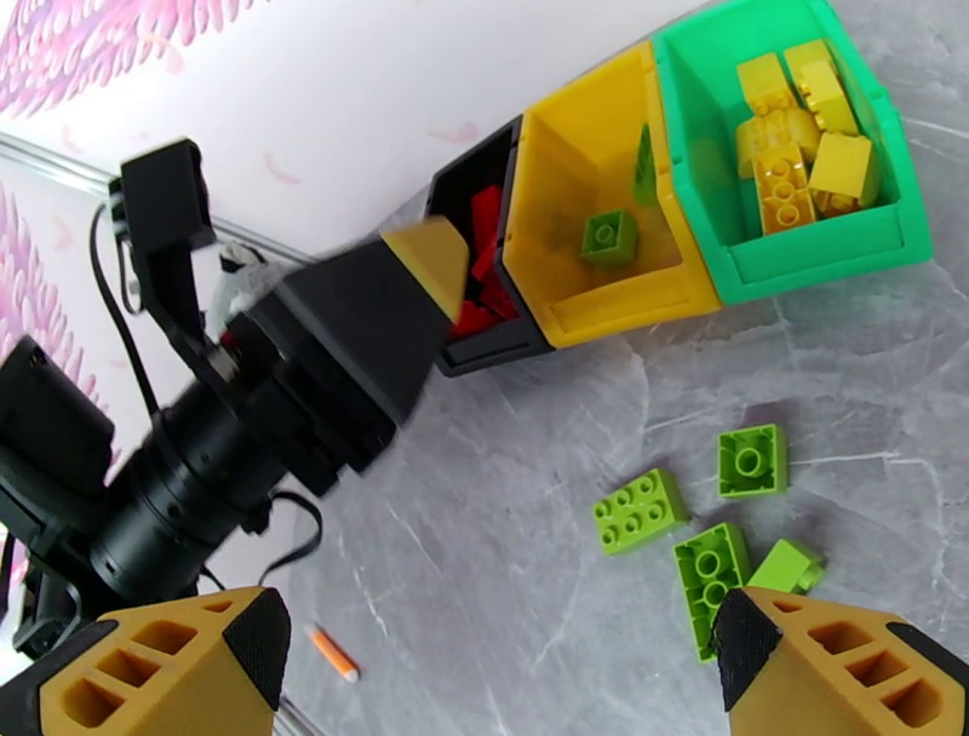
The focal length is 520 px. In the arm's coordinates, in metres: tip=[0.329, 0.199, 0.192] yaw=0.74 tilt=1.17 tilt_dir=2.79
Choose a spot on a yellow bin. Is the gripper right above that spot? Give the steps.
Yellow bin: at (580, 136)
Spot straight below the gripper: (784, 589)
Offset right in the image ~ -0.058 m
Offset up in the image ~ 0.329 m
Image right, in the arm's axes = (cos(yaw), sin(yaw)) = (cos(0.74), sin(0.74)) = (0.738, 0.674)
Image up, in the arm's axes = (-sin(yaw), cos(yaw)) = (-0.674, 0.738)
Move = offset right * image right + offset up * image up = -0.058 * (0.738, 0.674) + 0.329 * (-0.674, 0.738) = (-0.265, 0.204) m
Goal = tip + move = (0.329, 0.199) + (-0.265, 0.204) = (0.064, 0.403) m
Length of the move = sqrt((-0.265)**2 + 0.204**2) = 0.334 m
Lined up (within 0.02 m)? 0.334 >= 0.02, so no
